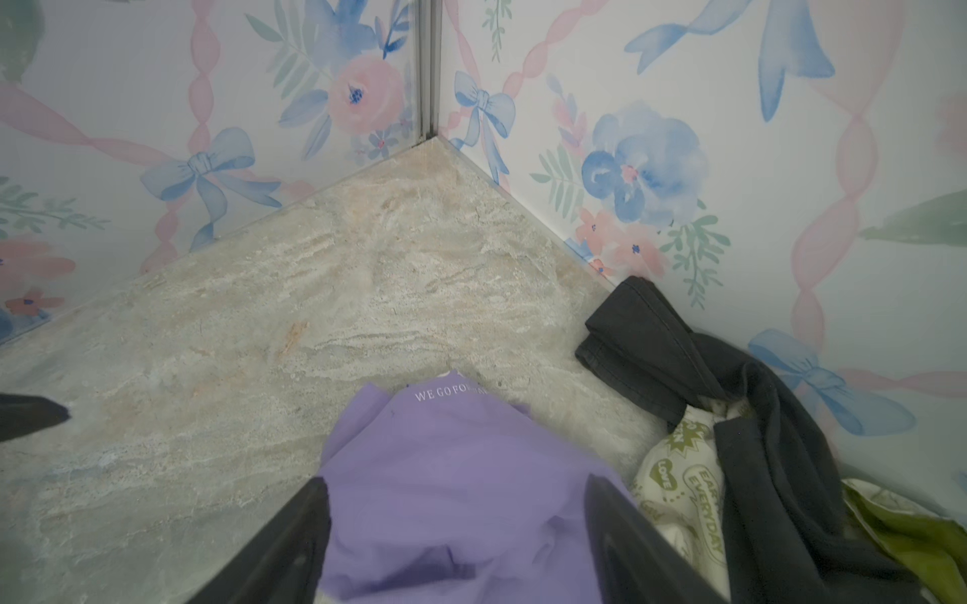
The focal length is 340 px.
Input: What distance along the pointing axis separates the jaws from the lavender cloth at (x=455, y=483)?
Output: 134 millimeters
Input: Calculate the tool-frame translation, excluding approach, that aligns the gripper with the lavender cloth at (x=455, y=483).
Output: left: 1 millimeter, then down: 177 millimeters
